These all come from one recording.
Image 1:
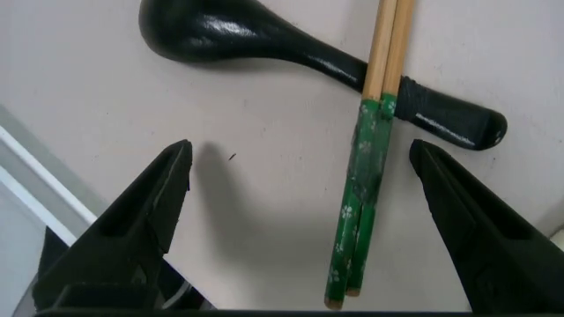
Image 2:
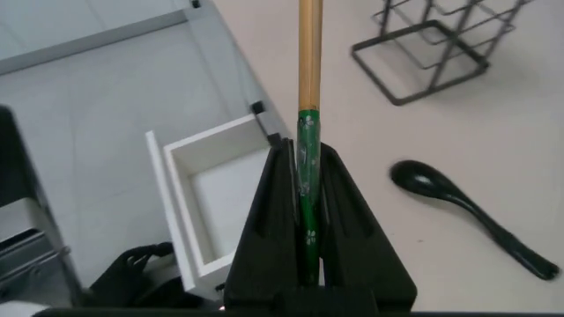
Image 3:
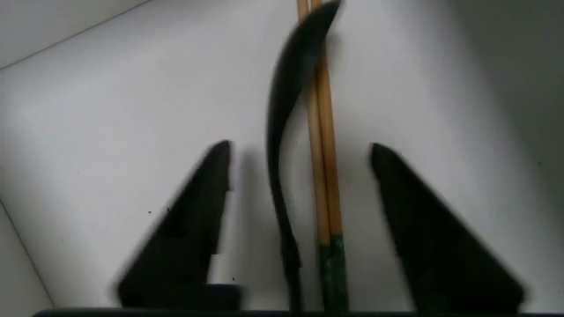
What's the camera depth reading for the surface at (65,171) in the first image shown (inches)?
6.0 in

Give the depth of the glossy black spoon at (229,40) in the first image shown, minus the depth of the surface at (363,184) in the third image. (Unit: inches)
-1.4 in

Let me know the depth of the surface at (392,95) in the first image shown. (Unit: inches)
4.9 in

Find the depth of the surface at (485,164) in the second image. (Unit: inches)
13.7 in

